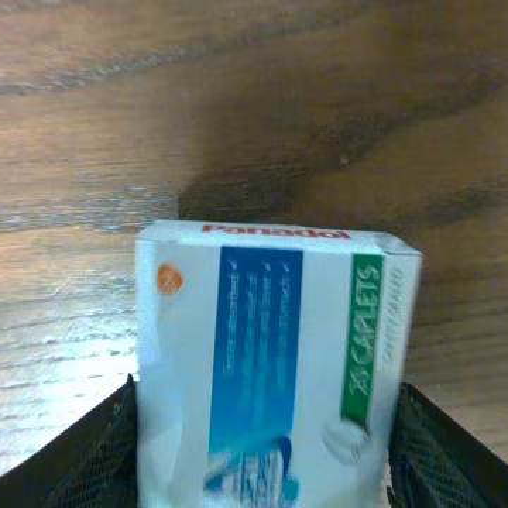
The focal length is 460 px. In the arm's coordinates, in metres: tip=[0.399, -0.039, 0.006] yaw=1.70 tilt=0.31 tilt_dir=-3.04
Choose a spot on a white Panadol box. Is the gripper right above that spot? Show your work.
White Panadol box: pixel (275, 302)
Going straight down, the gripper lands at: (265, 420)
Offset right in the picture: about 0.002 m
Offset up in the picture: about 0.028 m
Picture right, in the arm's axes = (cos(yaw), sin(yaw)) = (cos(1.70), sin(1.70)) = (-0.129, 0.992)
Picture up, in the arm's axes = (-sin(yaw), cos(yaw)) = (-0.992, -0.129)
Move = offset right * picture right + offset up * picture up = 0.002 * (-0.129, 0.992) + 0.028 * (-0.992, -0.129) = (-0.028, -0.002) m
Target = tip + move = (0.399, -0.039) + (-0.028, -0.002) = (0.371, -0.041) m
Length of the move = sqrt((-0.028)^2 + (-0.002)^2) = 0.028 m
Lined up (within 0.02 m)? 0.028 >= 0.02, so no
